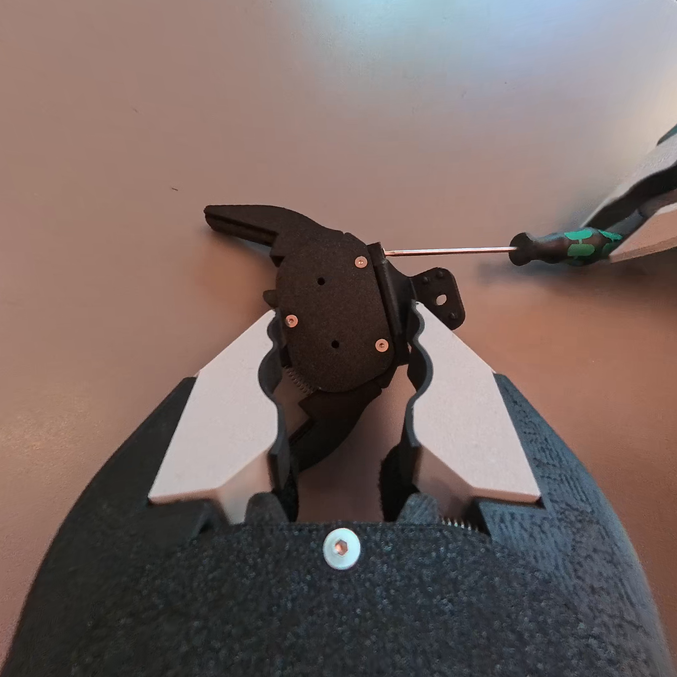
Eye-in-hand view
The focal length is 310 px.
Prompt: What's the range from the camera to point (x=164, y=340)?
A: 0.157m
B: 0.084m
Response: A

Prompt: Quick one: depth of point (x=501, y=500)?
A: 0.032m
B: 0.060m
C: 0.218m
D: 0.115m
Response: B

Prompt: How far is point (x=164, y=340) from point (x=501, y=500)?
A: 0.746m
B: 0.443m
C: 0.156m
D: 0.263m
Response: C

Prompt: Find the depth of point (x=145, y=433).
A: 0.156m
B: 0.075m
C: 0.225m
D: 0.108m
Response: B

Prompt: Point (x=503, y=42) is how far from point (x=147, y=431)?
A: 0.198m
B: 0.331m
Response: B

Prompt: I'm wondering how far point (x=241, y=116) is from point (x=663, y=184).
A: 0.245m
B: 0.105m
C: 0.160m
Response: A

Prompt: Verify: point (x=663, y=184) has smaller depth from the camera than point (x=147, y=431).
A: No
B: Yes
Response: A

